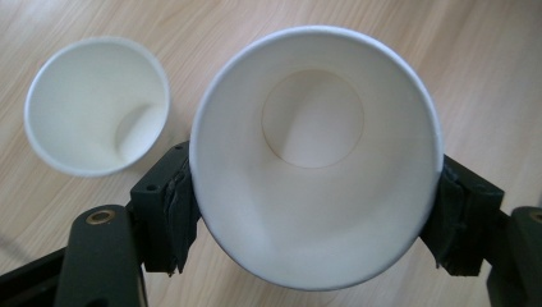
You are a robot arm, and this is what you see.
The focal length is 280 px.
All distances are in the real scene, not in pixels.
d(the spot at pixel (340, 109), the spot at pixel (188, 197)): 7.6 centimetres
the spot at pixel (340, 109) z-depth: 12.4 centimetres
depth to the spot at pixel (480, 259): 7.4 centimetres
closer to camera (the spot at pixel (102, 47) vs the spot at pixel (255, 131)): The spot at pixel (255, 131)
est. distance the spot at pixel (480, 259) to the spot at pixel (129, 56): 17.6 centimetres
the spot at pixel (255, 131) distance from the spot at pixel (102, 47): 9.7 centimetres
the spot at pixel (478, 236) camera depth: 7.1 centimetres
